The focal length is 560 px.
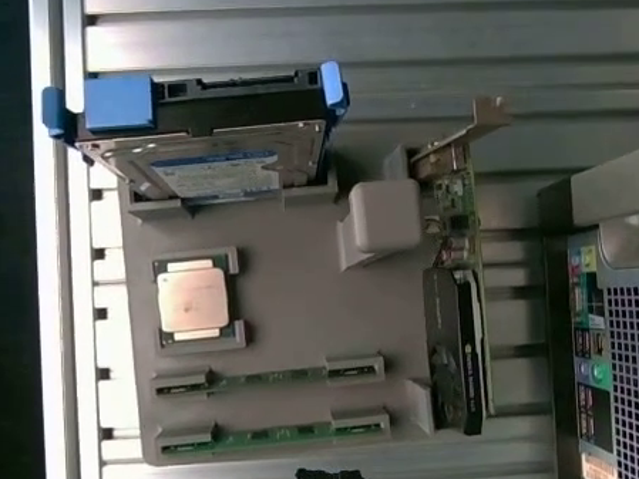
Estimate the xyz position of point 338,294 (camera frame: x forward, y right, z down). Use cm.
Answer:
(36.6, 1.2, 3.6)

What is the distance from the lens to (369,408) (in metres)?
0.35

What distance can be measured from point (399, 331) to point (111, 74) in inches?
10.24

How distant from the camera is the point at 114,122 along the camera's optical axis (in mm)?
216

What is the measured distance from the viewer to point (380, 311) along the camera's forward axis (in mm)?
366

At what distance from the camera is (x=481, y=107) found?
10.30 inches

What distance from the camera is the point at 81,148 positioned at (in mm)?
225

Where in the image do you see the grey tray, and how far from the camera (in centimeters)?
(292, 287), 36.4 centimeters

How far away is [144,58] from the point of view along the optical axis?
1.265 ft

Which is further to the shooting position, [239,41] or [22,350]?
[22,350]

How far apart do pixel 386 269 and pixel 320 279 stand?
0.04m

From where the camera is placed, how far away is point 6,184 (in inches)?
48.26

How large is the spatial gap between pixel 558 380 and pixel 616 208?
0.423ft

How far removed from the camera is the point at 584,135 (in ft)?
1.29

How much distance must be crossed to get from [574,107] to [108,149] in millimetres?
315

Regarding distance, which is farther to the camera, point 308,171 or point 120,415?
point 120,415

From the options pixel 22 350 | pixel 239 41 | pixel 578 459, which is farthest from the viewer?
pixel 22 350

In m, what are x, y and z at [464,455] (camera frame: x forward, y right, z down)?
(0.366, 0.097, 0.144)
